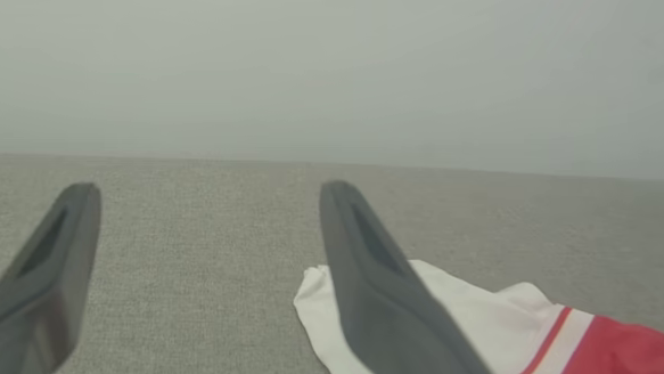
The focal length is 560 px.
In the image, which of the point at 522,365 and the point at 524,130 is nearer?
the point at 522,365

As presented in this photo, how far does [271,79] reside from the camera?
2.049 feet

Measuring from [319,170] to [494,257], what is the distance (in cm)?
16.2

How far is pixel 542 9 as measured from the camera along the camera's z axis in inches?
25.66

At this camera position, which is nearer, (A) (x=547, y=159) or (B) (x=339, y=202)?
(B) (x=339, y=202)

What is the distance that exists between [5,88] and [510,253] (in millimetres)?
532

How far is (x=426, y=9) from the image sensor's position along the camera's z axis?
0.624 m

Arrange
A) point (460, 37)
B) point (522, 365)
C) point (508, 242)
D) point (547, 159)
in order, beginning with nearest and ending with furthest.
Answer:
point (522, 365), point (508, 242), point (460, 37), point (547, 159)

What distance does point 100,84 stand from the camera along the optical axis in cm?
59.0

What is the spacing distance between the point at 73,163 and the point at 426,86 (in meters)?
0.404

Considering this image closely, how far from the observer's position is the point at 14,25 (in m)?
0.540

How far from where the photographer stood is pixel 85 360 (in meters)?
0.264

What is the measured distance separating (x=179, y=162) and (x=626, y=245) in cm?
34.9

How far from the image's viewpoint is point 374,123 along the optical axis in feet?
2.226

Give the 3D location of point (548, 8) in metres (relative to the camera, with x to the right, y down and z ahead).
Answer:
(0.233, -0.196, 0.653)

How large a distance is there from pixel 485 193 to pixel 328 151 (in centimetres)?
23.4

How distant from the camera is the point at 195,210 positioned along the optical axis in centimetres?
40.1

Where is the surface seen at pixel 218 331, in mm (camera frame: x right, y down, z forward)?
(-62, 77, 298)

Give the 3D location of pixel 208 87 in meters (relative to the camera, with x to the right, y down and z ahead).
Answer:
(-0.139, -0.113, 0.615)

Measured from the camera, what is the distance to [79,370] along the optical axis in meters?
0.259

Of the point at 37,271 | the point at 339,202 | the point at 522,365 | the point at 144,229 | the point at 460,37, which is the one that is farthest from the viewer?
the point at 460,37

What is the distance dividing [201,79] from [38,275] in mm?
562

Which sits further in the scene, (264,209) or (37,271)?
(264,209)
